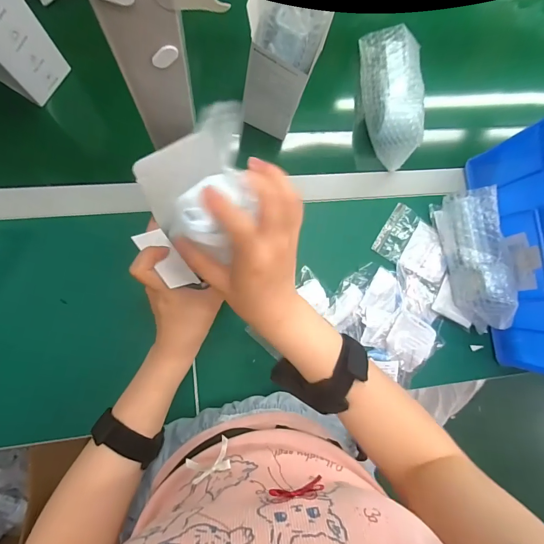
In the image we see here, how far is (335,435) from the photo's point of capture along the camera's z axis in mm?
382

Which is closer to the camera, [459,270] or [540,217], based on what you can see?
[540,217]

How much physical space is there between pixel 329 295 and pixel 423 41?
1250 mm

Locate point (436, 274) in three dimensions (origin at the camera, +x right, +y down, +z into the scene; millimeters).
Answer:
(250, 4, 530)

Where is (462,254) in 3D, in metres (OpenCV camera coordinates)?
(0.276, -0.025, 0.504)

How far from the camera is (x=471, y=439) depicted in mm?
1333

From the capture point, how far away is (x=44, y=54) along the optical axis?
1.454ft

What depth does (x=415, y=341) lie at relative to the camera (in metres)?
0.51

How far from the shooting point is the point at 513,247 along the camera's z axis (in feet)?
1.62

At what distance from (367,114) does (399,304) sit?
293 millimetres

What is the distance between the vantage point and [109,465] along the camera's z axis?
12.40 inches

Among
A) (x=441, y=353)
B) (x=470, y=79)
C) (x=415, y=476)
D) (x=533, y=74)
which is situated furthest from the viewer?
(x=470, y=79)

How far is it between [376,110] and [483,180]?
0.19 m

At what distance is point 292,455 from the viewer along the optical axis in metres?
0.30

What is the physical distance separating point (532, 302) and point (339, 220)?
0.29 m

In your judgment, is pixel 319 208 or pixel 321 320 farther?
pixel 319 208

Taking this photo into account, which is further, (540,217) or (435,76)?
(435,76)

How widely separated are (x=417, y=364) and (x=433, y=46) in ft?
4.18

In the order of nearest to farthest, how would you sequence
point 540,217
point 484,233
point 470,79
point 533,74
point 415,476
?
point 415,476
point 540,217
point 484,233
point 533,74
point 470,79

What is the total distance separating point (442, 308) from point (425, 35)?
1.22 m

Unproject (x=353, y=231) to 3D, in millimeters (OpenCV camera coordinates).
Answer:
(123, -62, 526)

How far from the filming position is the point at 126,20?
0.17 metres

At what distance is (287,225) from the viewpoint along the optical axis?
10.19 inches
